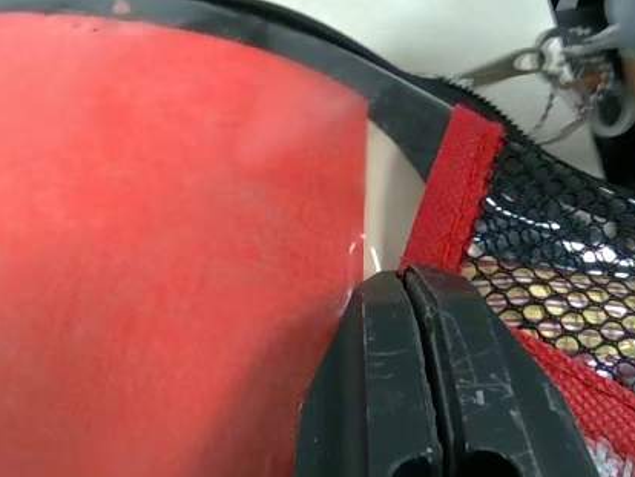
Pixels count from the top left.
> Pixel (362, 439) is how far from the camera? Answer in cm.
6.2 cm
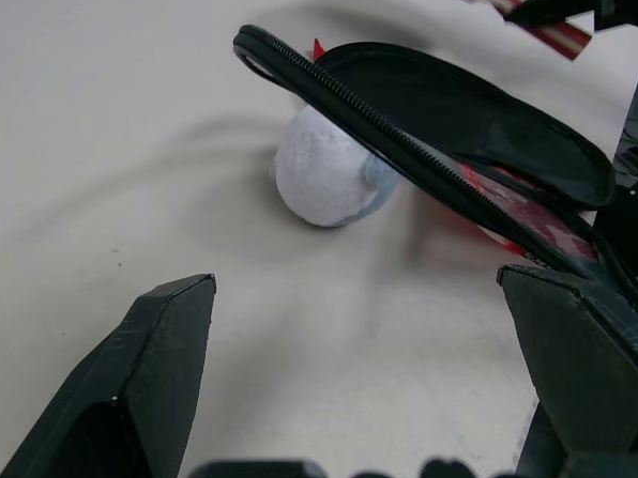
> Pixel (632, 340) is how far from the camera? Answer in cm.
6.3 cm
